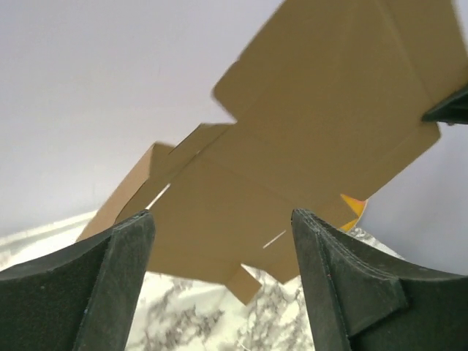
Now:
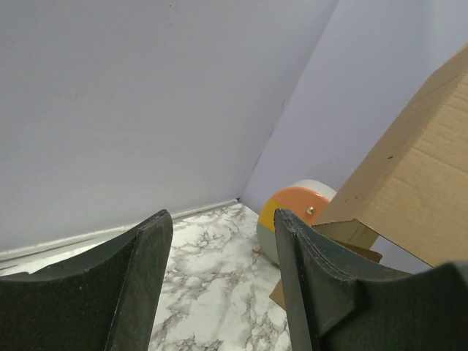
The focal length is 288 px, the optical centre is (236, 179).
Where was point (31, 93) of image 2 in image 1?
out of view
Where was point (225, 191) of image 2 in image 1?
hidden
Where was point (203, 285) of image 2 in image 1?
hidden
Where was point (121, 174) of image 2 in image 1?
[121, 152]
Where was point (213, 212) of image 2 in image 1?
hidden
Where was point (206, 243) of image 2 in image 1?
hidden
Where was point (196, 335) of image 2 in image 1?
[197, 306]
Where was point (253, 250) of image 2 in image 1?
hidden
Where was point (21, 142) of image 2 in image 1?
[4, 136]
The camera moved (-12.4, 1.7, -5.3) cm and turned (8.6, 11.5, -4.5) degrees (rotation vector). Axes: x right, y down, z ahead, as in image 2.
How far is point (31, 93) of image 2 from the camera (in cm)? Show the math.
Same point in image 1: out of view, so can't triangulate
Depth ≈ 41.0 cm
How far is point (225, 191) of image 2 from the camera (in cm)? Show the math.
Same point in image 1: hidden, so can't triangulate
Depth ≈ 106.7 cm
